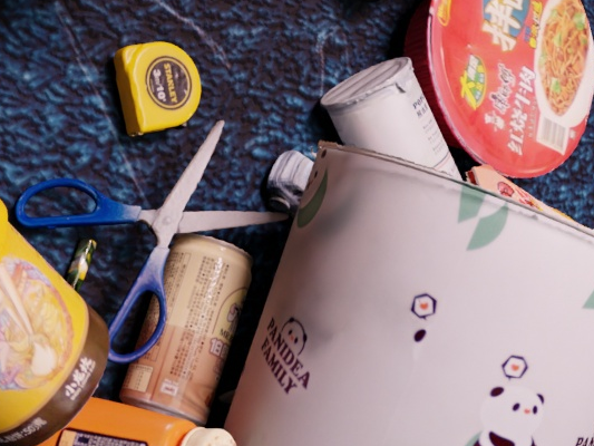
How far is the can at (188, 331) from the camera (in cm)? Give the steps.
Opposite edges: (218, 238), (160, 412)
Actual size: about 11.8 cm
Size in the image = sqrt((218 - 160)^2 + (412 - 238)^2) = 183 px
Focal length: about 1020 px
Distance = focal length * actual size / size in the image = 1020 * 11.8 / 183 = 65.8 cm
